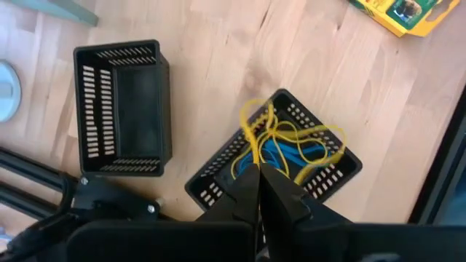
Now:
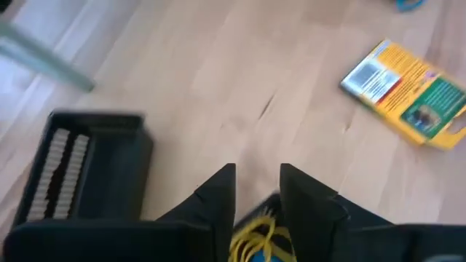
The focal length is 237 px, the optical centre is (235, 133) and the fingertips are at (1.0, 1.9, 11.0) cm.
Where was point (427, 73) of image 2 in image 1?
out of view
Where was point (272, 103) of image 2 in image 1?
[270, 12]
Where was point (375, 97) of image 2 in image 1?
out of view
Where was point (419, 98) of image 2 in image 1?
out of view
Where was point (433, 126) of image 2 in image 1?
[416, 15]
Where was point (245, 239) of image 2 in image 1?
[258, 131]
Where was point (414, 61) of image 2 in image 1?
out of view
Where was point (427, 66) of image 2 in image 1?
out of view
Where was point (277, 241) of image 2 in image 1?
[282, 129]
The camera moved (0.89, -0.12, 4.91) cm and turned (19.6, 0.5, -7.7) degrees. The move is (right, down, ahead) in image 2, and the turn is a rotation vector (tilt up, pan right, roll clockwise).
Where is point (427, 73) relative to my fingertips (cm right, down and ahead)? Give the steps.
In image 1: out of view, so can't triangulate
Depth ~ 23.7 cm
Right of the camera ~ 19.5 cm
Down from the camera ~ -6.0 cm
Offset = (right, down, depth) - fingertips = (19.5, -6.0, 23.7) - (1.0, 1.9, 11.0) = (18.5, -7.9, 12.7) cm
Would closing now pinch that exact spot? no
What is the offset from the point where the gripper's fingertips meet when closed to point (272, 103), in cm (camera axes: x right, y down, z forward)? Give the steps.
In image 1: (270, 12)
Lens distortion: small
Corrected for the turn = (270, 12) rotated by (-19.6, -0.5, 7.7) degrees = (274, 107)
Shift in y = 107 - 103 = 4 px, too small to triangulate
Depth ~ 26.8 cm
Right of the camera = (x - centre x) * depth / focal length = (272 - 235) * 26.8 / 237 = 4.2 cm
Down from the camera = (y - centre y) * depth / focal length = (103 - 133) * 26.8 / 237 = -3.4 cm
Offset = (right, down, depth) - fingertips = (4.2, -3.4, 26.8) - (1.0, 1.9, 11.0) = (3.2, -5.3, 15.8) cm
Would closing now pinch that exact spot? no
